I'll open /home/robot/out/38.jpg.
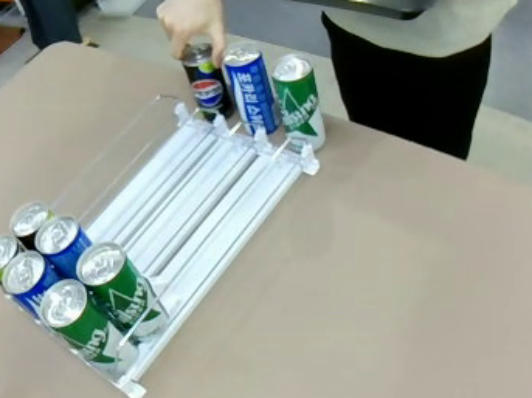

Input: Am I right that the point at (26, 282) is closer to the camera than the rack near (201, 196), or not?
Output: Yes
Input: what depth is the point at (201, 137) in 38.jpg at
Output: About 82.1 cm from the camera.
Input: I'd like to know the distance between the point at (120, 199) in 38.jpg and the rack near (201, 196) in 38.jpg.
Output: My estimate is 12.4 cm.
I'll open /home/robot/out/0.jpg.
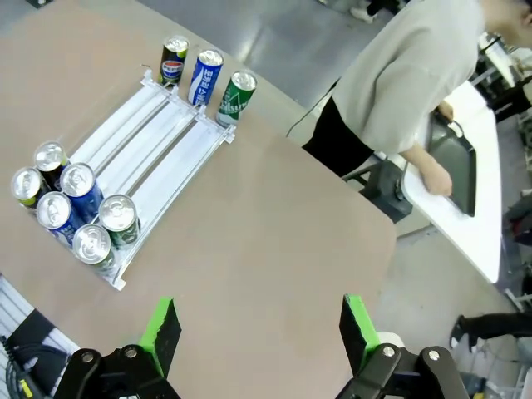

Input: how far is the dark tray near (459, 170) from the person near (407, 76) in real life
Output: roughly 60.5 cm
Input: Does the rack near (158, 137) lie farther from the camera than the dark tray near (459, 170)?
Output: No
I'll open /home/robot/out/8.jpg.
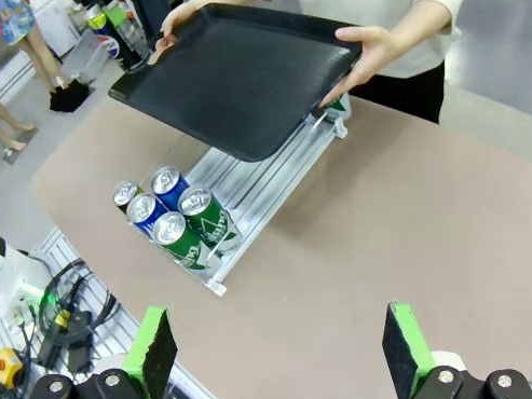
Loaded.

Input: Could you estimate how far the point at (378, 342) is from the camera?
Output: Its depth is about 50.4 cm.
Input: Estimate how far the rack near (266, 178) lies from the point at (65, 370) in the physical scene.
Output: 64.9 cm
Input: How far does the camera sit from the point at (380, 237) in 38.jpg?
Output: Somewhere near 65.5 cm.
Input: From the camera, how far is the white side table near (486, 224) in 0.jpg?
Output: Its depth is about 94.2 cm.
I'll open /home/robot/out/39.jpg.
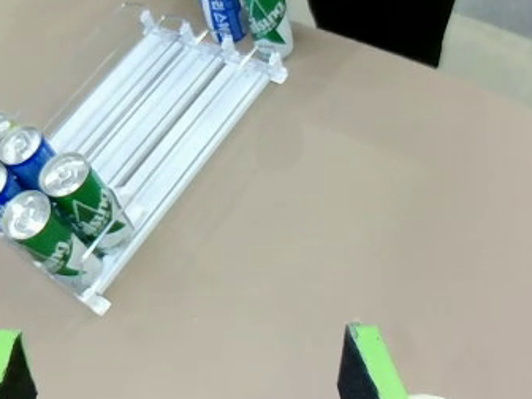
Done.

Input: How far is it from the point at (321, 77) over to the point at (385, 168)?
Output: Just about 15.7 cm.
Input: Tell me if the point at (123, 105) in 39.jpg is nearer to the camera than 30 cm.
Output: No
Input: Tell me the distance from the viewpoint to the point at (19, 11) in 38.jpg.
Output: 317.6 cm.
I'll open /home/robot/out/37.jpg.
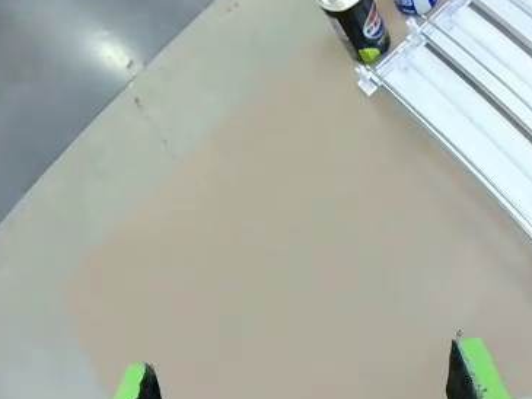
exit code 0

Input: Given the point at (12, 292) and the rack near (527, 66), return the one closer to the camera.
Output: The rack near (527, 66), I think.
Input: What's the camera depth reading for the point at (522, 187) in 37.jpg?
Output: Close to 48.2 cm.
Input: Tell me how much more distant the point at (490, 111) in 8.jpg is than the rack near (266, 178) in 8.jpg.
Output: 99.6 cm more distance.
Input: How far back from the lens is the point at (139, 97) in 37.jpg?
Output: The point at (139, 97) in 37.jpg sits about 190.5 cm away.
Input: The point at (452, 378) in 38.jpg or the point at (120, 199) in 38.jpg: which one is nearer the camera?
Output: The point at (452, 378) in 38.jpg is the nearer one.
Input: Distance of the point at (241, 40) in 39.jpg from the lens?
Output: Maybe 77.8 cm.
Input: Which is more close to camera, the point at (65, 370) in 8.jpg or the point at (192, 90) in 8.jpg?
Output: The point at (192, 90) in 8.jpg is in front.
